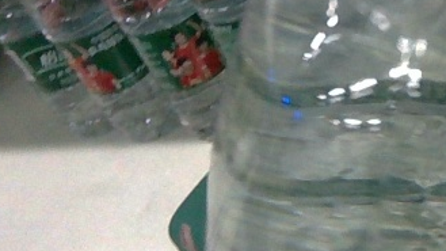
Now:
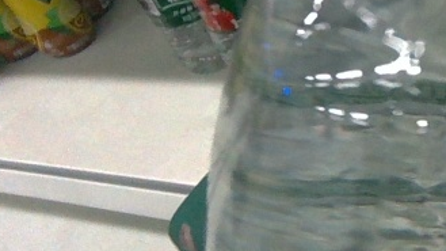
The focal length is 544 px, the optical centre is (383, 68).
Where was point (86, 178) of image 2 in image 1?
out of view
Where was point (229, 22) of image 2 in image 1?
[110, 83]
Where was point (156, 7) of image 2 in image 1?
[30, 72]
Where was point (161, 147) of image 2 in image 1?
[44, 222]
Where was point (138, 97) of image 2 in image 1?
[20, 168]
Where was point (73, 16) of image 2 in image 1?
out of view
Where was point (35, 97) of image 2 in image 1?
out of view
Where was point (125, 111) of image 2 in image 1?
[4, 186]
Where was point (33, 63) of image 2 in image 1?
out of view
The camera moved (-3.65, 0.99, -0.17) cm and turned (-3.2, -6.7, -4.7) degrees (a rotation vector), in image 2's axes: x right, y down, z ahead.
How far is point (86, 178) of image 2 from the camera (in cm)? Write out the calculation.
Same point in image 1: out of view, so can't triangulate
Estimated depth ≈ 48.0 cm
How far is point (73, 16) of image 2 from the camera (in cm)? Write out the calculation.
Same point in image 1: out of view, so can't triangulate
Estimated depth ≈ 60.7 cm
